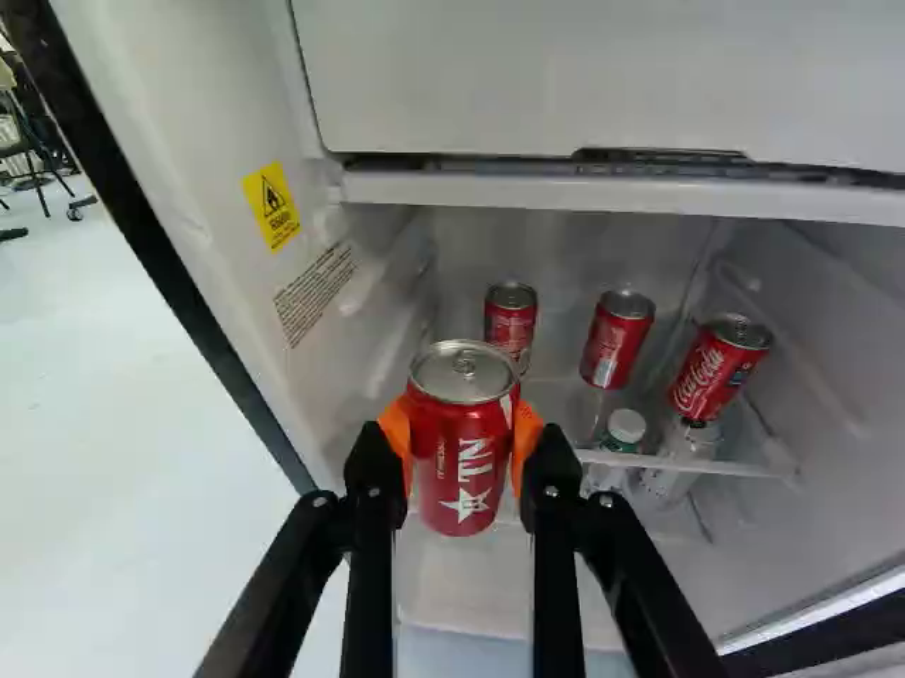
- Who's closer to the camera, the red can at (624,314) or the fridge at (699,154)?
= fridge
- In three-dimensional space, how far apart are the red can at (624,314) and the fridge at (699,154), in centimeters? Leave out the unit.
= 19.1
